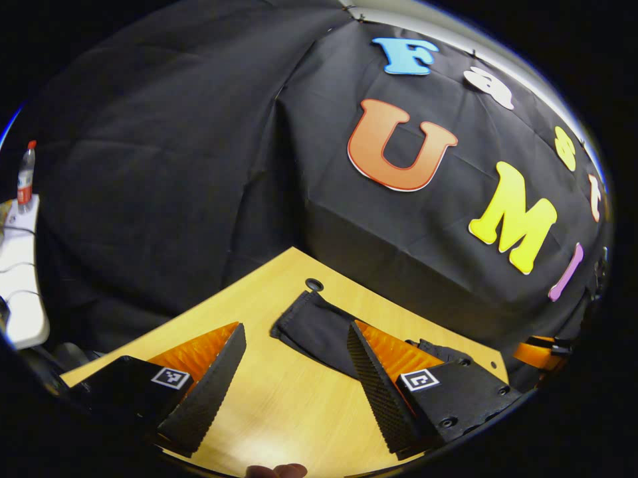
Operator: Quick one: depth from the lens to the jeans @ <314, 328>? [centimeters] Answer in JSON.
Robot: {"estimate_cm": 38.7}
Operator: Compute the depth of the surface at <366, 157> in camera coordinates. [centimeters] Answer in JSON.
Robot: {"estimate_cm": 60.1}
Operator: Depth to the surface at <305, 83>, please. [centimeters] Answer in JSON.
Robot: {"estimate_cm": 54.4}
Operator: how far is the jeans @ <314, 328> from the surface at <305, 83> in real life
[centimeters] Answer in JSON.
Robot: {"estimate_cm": 82.8}
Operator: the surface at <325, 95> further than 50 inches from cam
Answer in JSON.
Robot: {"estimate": false}
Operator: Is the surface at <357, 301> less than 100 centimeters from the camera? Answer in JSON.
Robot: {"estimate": true}
